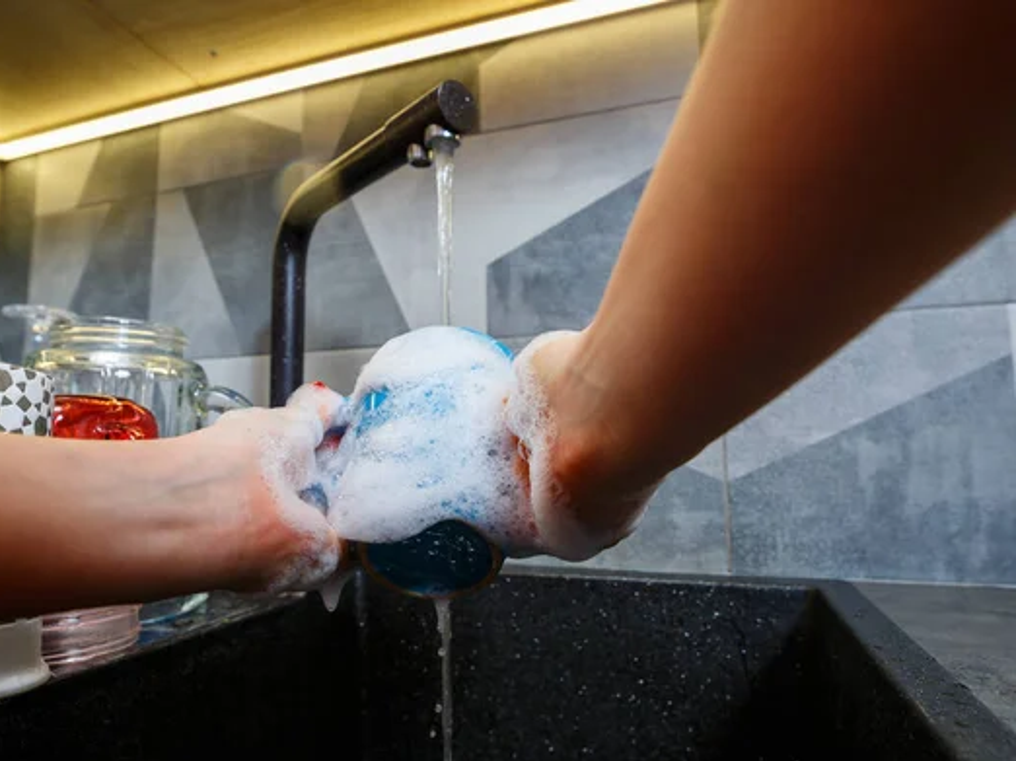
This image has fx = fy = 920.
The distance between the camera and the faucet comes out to 70 cm.
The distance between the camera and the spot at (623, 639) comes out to 67 cm.
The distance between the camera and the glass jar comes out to 73 cm.
